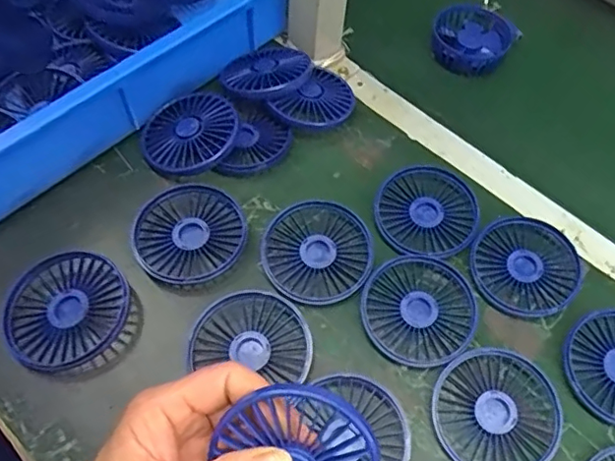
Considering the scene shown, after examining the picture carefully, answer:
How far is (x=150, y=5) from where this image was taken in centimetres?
55.4

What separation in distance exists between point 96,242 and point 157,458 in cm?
25.6

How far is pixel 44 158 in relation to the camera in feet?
1.536

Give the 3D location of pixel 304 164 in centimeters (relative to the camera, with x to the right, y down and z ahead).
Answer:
(-0.2, -6.0, 50.7)

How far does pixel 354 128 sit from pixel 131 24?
23.1cm

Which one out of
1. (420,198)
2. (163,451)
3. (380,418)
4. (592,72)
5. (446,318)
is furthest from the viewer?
(592,72)

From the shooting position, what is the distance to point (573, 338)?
16.17 inches

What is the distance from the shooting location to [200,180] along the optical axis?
1.608ft

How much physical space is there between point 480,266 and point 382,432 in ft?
0.513

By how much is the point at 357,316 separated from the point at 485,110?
517mm

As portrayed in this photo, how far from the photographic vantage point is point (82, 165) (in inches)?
19.99

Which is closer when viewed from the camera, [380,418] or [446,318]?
[380,418]

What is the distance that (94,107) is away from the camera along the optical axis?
0.464 meters

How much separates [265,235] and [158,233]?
3.35 inches

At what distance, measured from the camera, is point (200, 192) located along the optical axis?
47.8cm

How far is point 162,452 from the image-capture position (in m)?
0.281

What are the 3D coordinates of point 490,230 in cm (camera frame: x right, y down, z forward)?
(15.4, 0.0, 45.8)

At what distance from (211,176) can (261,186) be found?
0.044 metres

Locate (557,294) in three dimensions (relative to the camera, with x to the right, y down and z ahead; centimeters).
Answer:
(20.2, 5.2, 43.8)

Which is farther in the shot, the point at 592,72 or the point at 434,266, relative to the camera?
the point at 592,72

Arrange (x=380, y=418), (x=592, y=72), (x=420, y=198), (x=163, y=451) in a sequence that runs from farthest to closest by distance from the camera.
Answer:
(x=592, y=72), (x=420, y=198), (x=380, y=418), (x=163, y=451)

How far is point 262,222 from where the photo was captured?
481 millimetres

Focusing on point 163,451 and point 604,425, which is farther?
point 604,425
